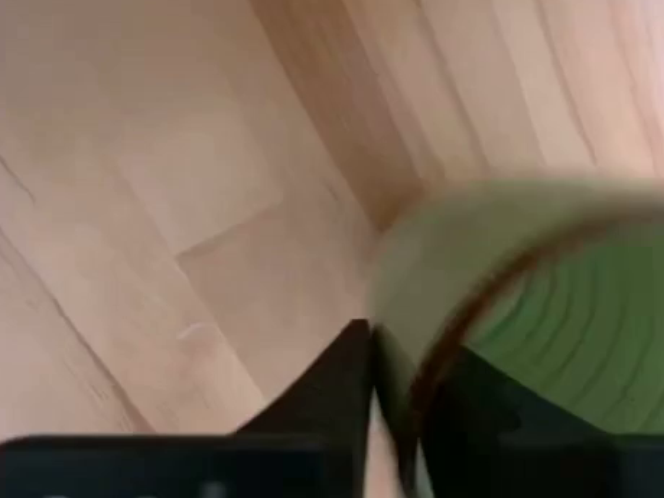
[request] Please compute the straight-line distance between the point at (228, 261) and the point at (531, 130). (Unit: centimeters) Use a full sentence.
[reply] The estimated distance from the point at (531, 130) to the point at (228, 261) is 12.4 cm.
[request] How far away does the point at (501, 124) sit from the point where this was shot in centimeters? Use a full sentence.
[reply] The point at (501, 124) appears at a camera distance of 17.1 cm.
[request] Looking at this photo, is the point at (228, 261) or the point at (464, 391) farther from where the picture was taken? Use a full sentence.
[reply] Depth comparison of the point at (228, 261) and the point at (464, 391): the farther is the point at (228, 261).
[request] The point at (464, 391) to the point at (191, 121), how far in centimeters? Use a full sentence.
[reply] distance from the point at (464, 391) to the point at (191, 121) is roughly 13.4 cm
[request] In three-dimensional space, how far apart are the point at (409, 163) and the point at (28, 363) in centimeters? Use a full sentence.
[reply] Measured point to point, the point at (409, 163) and the point at (28, 363) are 16.4 cm apart.
[request] distance camera the point at (28, 363)
(Unit: centimeters) Use a full sentence.
[reply] The depth of the point at (28, 363) is 18.2 cm.
[request] Compute the depth of the point at (531, 130) in camera coordinates. (Unit: centimeters) Use a full sentence.
[reply] The point at (531, 130) has a depth from the camera of 17.2 cm.
